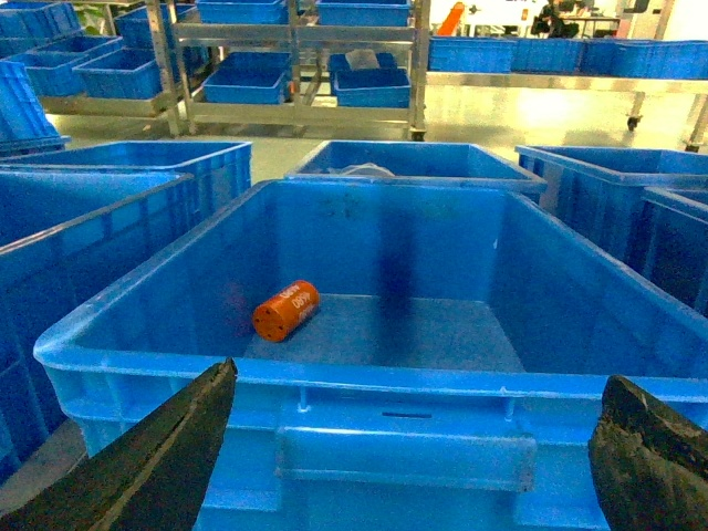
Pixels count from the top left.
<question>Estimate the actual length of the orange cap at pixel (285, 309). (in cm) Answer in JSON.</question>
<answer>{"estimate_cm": 9.2}</answer>
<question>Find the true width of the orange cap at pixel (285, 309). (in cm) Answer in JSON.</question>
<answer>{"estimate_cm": 4.6}</answer>
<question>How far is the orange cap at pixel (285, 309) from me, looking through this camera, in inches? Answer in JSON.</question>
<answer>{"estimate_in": 19.6}</answer>
